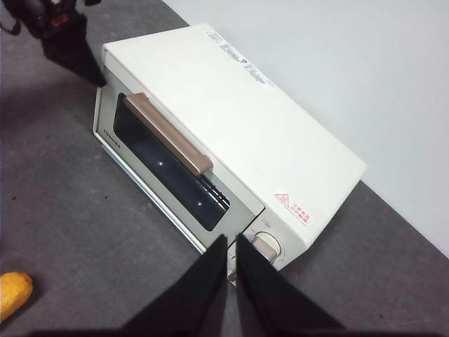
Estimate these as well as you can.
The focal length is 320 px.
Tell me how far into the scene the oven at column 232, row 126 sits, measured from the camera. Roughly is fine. 42 cm.
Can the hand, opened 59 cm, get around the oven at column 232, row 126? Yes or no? Yes.
